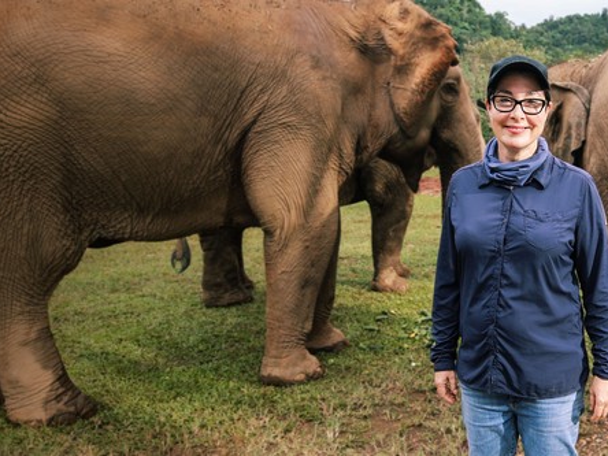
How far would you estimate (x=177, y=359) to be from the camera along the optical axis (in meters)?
4.34

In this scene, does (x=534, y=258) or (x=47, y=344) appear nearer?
(x=534, y=258)

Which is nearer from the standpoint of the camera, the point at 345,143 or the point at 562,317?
the point at 562,317

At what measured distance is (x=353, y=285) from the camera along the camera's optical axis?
6.79 metres

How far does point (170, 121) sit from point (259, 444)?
5.71ft

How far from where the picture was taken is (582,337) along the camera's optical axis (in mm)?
1784

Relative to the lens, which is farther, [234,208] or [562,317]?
[234,208]

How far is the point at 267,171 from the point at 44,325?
1.47m

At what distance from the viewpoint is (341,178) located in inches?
160

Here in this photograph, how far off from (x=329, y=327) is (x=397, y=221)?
86.2 inches

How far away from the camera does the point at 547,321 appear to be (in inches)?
67.5

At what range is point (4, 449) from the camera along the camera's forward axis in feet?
9.69

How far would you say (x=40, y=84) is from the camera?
3.11 metres

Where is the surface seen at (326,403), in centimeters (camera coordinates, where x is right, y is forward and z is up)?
(13, 350, -98)

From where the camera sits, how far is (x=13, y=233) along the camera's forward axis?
3.16 metres

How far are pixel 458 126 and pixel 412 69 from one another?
84 cm

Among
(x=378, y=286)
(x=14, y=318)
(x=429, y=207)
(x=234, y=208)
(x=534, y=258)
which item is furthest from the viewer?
(x=429, y=207)

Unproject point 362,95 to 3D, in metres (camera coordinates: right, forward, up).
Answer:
(0.38, 4.05, 0.86)

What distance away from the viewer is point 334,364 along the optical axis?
4179 millimetres

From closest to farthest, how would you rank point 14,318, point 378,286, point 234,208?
point 14,318 < point 234,208 < point 378,286

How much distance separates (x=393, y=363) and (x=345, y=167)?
1.31m

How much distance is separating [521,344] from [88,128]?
2.42 m

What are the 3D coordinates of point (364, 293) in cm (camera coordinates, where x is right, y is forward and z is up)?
(62, 635, -66)
